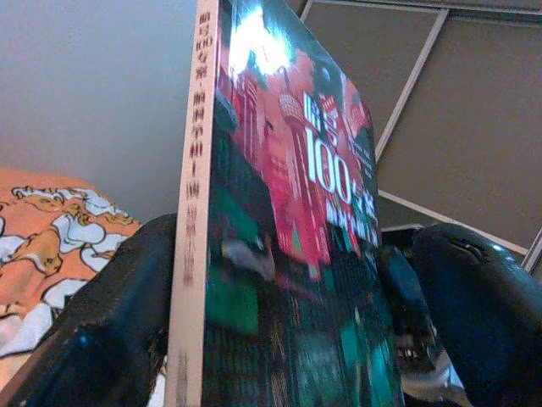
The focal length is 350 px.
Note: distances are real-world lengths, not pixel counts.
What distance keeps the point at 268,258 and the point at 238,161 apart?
1.18 inches

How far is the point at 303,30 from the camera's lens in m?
0.165

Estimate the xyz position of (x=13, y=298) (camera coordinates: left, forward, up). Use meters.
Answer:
(0.397, 0.524, -0.141)

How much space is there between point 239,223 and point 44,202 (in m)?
0.988

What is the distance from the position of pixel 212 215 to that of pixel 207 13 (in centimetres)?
6.6

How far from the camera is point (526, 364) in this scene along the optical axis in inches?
2.38

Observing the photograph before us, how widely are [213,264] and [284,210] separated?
0.046 meters

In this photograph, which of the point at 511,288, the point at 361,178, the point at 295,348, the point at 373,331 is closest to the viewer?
the point at 511,288

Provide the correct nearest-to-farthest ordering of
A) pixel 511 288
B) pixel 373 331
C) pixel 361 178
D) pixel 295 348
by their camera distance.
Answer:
1. pixel 511 288
2. pixel 295 348
3. pixel 373 331
4. pixel 361 178

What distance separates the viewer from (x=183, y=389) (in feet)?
0.224

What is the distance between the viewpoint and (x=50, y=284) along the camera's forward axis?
60.7 centimetres

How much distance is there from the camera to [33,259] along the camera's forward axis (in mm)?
611

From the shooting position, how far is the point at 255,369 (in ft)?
0.282

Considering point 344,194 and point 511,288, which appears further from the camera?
point 344,194

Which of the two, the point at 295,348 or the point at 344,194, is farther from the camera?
the point at 344,194

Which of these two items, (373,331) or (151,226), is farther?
(373,331)

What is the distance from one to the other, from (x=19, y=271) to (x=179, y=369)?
0.647 m

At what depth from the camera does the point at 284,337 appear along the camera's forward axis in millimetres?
102

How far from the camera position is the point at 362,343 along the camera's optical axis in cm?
14.9

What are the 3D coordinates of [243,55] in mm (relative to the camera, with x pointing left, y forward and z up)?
(10, 115, 50)

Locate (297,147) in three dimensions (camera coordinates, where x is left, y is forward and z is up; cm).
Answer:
(-0.9, 14.0, 2.4)

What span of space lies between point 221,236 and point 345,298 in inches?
3.22

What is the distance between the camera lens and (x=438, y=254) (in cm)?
8.6
